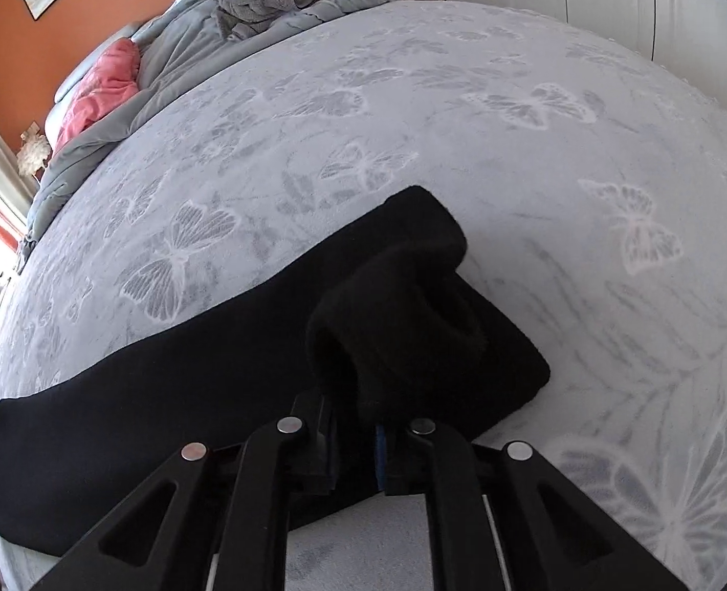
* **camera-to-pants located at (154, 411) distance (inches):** 5.6
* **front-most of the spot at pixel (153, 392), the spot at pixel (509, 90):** spot at pixel (153, 392)
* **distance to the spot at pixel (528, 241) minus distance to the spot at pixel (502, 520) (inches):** 3.8
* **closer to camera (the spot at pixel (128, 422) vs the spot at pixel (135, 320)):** spot at pixel (128, 422)
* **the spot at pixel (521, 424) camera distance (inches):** 4.3
